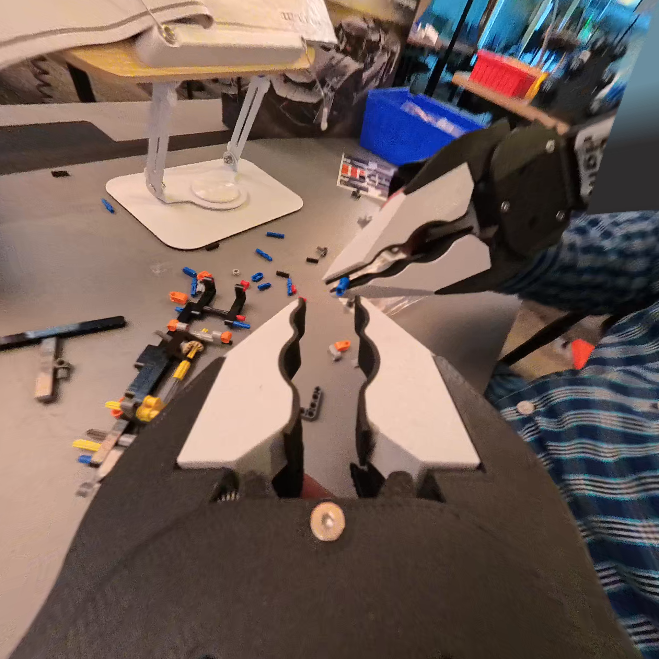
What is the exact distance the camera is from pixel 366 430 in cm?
7.0

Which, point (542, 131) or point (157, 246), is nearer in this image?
point (542, 131)

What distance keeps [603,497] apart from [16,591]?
31.5 centimetres

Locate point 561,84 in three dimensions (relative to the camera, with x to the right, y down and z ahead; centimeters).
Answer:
(112.7, -119.4, 134.6)

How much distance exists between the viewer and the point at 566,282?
0.291m

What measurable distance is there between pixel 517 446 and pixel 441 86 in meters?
6.065

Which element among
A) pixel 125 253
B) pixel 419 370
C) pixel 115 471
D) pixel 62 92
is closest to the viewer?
pixel 115 471

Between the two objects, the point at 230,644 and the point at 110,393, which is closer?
the point at 230,644

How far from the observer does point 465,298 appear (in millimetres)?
406

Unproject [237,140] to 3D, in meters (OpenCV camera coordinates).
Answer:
(-0.136, -0.278, 0.408)

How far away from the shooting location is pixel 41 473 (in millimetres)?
176

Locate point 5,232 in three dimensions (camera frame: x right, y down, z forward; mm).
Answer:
(-324, -97, 276)

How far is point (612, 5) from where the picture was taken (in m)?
3.766

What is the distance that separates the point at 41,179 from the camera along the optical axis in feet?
1.094

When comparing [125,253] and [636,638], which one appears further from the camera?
[125,253]

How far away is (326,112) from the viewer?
58.1 cm

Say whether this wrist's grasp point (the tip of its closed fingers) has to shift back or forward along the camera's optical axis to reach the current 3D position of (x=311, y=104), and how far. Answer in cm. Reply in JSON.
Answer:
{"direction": "forward", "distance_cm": 41.3}

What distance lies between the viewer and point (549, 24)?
4030mm

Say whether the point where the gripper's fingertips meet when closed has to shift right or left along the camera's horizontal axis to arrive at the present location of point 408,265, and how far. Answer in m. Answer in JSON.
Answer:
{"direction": "right", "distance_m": 0.046}

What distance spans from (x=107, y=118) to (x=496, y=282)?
635 millimetres

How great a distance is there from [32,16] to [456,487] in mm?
310

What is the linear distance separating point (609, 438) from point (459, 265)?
13.4 cm

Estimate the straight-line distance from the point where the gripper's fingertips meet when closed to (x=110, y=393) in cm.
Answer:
19.2

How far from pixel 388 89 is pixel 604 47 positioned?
140.1cm

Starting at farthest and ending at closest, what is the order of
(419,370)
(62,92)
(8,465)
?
(62,92) > (8,465) > (419,370)

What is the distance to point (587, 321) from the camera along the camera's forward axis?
1.810 metres

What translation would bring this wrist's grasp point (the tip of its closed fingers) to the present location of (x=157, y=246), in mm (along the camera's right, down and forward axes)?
(-197, -80, 165)
